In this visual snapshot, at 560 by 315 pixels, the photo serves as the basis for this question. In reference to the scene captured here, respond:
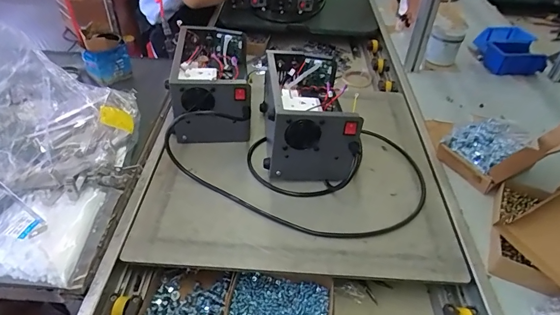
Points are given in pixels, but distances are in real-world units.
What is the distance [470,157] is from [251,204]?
472mm

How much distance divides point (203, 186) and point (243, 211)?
0.100m

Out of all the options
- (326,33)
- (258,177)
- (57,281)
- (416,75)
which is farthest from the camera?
(326,33)

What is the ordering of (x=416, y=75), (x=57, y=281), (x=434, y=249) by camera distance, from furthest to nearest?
(x=416, y=75), (x=434, y=249), (x=57, y=281)

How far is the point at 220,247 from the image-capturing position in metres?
0.675

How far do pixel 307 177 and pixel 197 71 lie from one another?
1.074 ft

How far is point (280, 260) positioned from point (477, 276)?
336 millimetres

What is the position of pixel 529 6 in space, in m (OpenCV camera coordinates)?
(1.196, -0.724, 1.835)

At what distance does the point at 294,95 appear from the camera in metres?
0.759

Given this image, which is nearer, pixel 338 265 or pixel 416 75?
pixel 338 265

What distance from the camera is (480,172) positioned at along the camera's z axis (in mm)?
790

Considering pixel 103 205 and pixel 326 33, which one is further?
pixel 326 33

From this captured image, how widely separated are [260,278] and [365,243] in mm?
201

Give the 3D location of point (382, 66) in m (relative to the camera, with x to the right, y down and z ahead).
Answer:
(0.328, -0.292, 1.222)

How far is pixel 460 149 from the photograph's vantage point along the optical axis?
2.733 feet

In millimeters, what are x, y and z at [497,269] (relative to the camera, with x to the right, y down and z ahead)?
(370, 191, 651)

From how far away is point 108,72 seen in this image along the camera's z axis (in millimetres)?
991

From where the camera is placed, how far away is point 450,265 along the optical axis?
2.183ft

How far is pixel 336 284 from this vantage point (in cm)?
70.4

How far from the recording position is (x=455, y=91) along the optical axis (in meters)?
1.058

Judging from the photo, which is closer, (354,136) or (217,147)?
(354,136)

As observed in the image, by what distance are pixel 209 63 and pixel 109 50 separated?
0.254 meters

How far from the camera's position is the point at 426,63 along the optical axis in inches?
46.71
